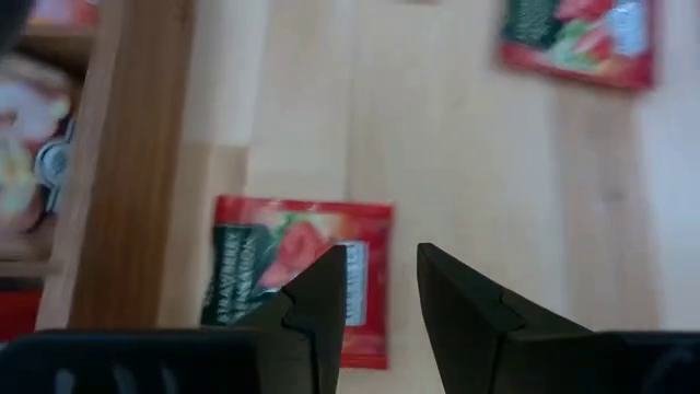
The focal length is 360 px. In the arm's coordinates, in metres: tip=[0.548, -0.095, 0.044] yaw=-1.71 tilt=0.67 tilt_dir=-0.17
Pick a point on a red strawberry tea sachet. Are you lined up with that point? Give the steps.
Red strawberry tea sachet: pixel (582, 39)
Where the gripper would land if lowered straight down: (376, 273)
Error right in the image ~ 0.097 m
Error up in the image ~ 0.105 m
Image right, in the arm's axes = (cos(yaw), sin(yaw)) = (cos(-1.71), sin(-1.71)) = (-0.139, -0.990)
Image up, in the arm's axes = (-sin(yaw), cos(yaw)) = (0.990, -0.139)
Move = error right * image right + error up * image up = 0.097 * (-0.139, -0.990) + 0.105 * (0.990, -0.139) = (0.090, -0.111) m
New position = tip + move = (0.548, -0.095) + (0.090, -0.111) = (0.638, -0.206) m
Distance to move = sqrt(0.090**2 + (-0.111)**2) = 0.143 m
Lined up (within 0.02 m)? 0.143 >= 0.02, so no
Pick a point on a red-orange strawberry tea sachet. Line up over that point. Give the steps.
Red-orange strawberry tea sachet: pixel (273, 233)
Where the gripper would land if lowered straight down: (376, 273)
Error right in the image ~ -0.041 m
Error up in the image ~ 0.016 m
Image right, in the arm's axes = (cos(yaw), sin(yaw)) = (cos(-1.71), sin(-1.71)) = (-0.139, -0.990)
Image up, in the arm's axes = (-sin(yaw), cos(yaw)) = (0.990, -0.139)
Move = error right * image right + error up * image up = -0.041 * (-0.139, -0.990) + 0.016 * (0.990, -0.139) = (0.022, 0.038) m
New position = tip + move = (0.548, -0.095) + (0.022, 0.038) = (0.570, -0.057) m
Distance to move = sqrt(0.022**2 + 0.038**2) = 0.044 m
Lined up before the move (within 0.02 m)? 0.044 >= 0.02, so no
